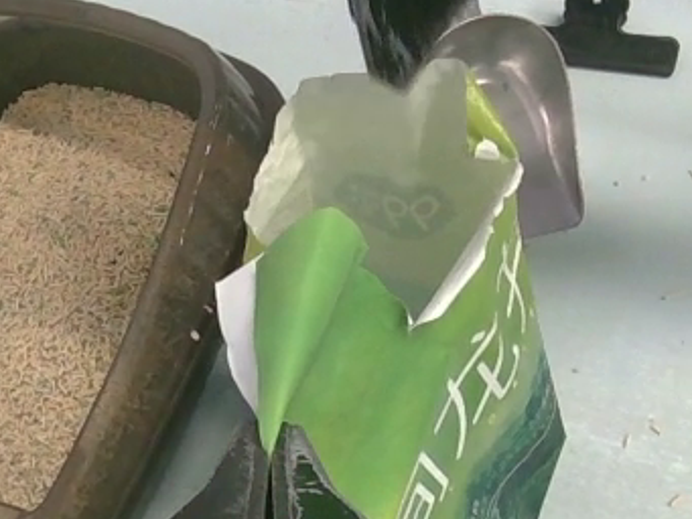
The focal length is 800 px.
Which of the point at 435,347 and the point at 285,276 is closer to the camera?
the point at 285,276

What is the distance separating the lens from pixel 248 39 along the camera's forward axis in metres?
0.558

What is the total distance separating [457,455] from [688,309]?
0.247 metres

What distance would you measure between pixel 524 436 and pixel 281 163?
141 mm

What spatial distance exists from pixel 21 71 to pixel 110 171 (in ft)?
0.302

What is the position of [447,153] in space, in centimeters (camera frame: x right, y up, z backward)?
(2.7, 2.8, -22.2)

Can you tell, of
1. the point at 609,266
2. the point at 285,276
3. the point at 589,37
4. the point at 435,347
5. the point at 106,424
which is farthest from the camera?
the point at 589,37

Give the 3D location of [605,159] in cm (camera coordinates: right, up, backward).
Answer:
(15.0, 5.7, -48.1)

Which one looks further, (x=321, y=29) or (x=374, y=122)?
(x=321, y=29)

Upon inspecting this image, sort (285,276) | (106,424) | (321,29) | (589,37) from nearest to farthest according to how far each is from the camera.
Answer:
(285,276) → (106,424) → (589,37) → (321,29)

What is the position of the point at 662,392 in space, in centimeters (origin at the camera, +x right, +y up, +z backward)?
(16.5, -7.0, -42.3)

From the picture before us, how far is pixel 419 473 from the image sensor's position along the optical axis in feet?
0.721

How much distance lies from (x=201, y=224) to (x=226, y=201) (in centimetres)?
2.1

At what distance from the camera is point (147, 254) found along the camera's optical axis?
493 millimetres

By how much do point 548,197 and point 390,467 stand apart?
28.9 centimetres

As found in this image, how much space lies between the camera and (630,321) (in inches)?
17.32

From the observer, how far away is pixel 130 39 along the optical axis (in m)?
0.436

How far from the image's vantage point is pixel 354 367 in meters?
0.176

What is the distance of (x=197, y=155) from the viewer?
39.8 centimetres

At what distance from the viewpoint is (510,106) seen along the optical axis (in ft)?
1.627

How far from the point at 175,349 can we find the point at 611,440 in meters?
0.230

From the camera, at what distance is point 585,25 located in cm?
50.3

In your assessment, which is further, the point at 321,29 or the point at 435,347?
the point at 321,29
